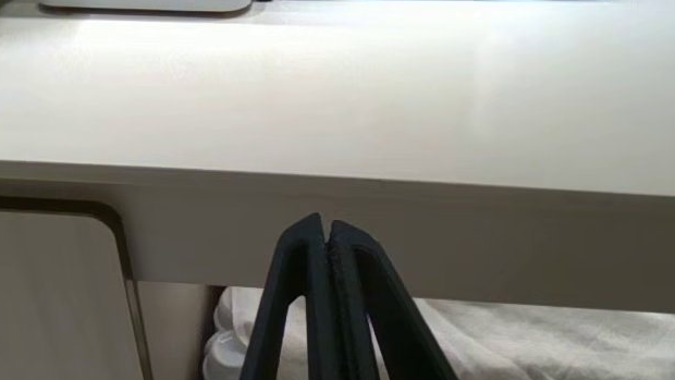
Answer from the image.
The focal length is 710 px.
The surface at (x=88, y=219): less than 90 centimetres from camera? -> Yep
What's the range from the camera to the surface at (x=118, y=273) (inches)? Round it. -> 19 inches
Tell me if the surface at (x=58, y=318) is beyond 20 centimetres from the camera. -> Yep
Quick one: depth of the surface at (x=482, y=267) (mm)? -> 471 millimetres
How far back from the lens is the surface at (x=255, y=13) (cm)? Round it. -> 62 centimetres
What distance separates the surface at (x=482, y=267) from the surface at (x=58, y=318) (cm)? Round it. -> 31 centimetres
